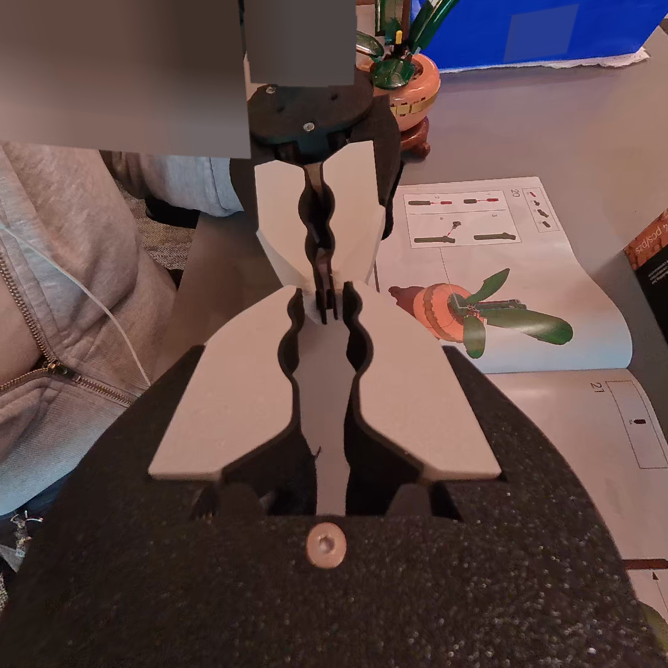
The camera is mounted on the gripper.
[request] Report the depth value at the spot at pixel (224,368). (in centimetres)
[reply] 8.5 centimetres
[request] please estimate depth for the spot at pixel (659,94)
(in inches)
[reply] 14.5 inches
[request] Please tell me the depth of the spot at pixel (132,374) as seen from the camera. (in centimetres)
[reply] 30.0 centimetres
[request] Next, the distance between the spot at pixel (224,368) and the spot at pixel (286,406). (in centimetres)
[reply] 2.1 centimetres
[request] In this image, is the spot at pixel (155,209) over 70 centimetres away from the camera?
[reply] no
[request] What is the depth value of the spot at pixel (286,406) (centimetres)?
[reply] 7.7 centimetres
